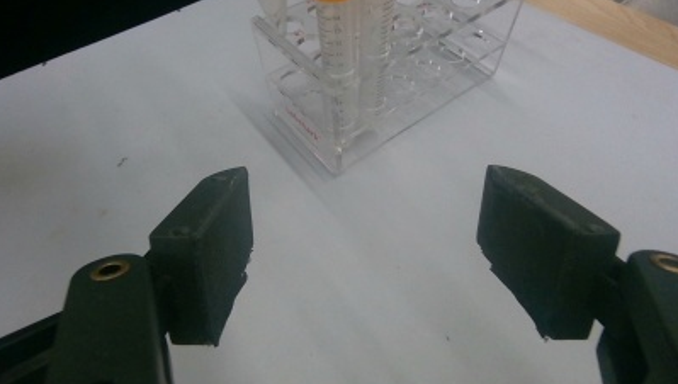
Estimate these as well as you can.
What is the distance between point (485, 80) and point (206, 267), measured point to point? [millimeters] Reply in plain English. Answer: The segment joining point (485, 80) and point (206, 267) has a length of 273 mm.
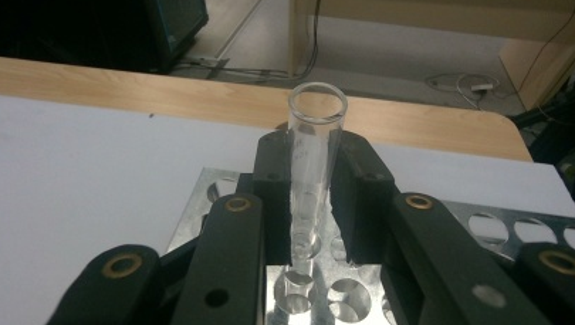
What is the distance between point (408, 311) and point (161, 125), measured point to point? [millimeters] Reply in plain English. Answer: The segment joining point (408, 311) and point (161, 125) has a length of 303 mm.
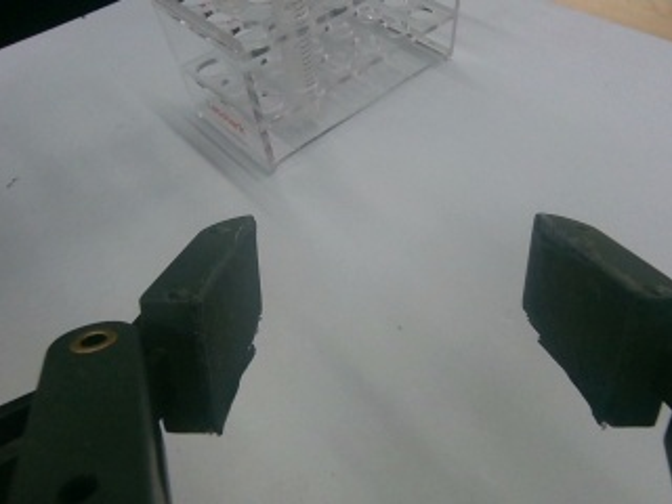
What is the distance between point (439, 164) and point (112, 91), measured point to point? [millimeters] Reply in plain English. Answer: The segment joining point (439, 164) and point (112, 91) has a length of 226 mm.
